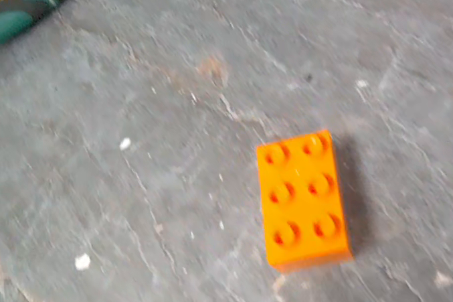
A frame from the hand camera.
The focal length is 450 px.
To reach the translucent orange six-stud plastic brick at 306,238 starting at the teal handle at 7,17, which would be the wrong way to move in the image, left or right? left
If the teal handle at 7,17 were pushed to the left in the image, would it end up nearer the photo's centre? no
